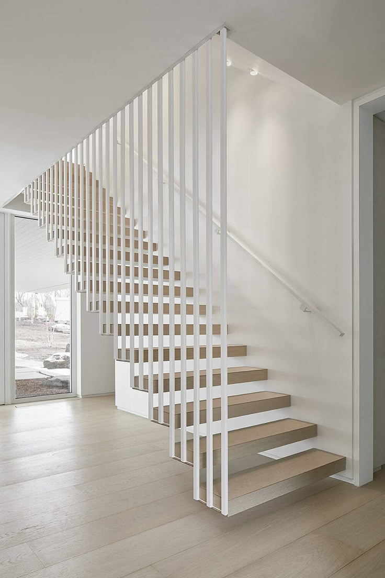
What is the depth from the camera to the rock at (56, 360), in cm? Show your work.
Opposite edges: (43, 362), (70, 361)
True span across the view: about 38.3 cm
Span in pixels = sqrt((70 - 43)^2 + (362 - 361)^2) = 27 px
Focal length: about 440 px
Depth = focal length * true span / span in pixels = 440 * 38.3 / 27 = 624.1 cm
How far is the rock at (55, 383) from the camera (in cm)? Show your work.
Opposite edges: (45, 380), (70, 383)
True span across the view: about 34.7 cm
Span in pixels = sqrt((70 - 45)^2 + (383 - 380)^2) = 25 px
Depth = focal length * true span / span in pixels = 440 * 34.7 / 25 = 610.7 cm
